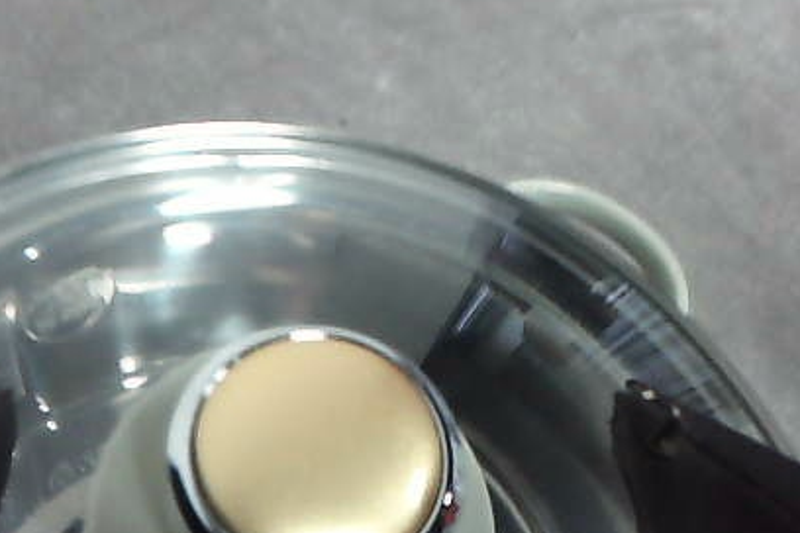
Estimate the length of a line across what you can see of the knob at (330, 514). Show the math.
True span: about 7.3 cm
Edge pixels: (91, 514), (491, 514)
Span in the image = 491 - 91 = 400 px
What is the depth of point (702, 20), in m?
0.56
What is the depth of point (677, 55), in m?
0.54
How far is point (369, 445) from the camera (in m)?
0.15
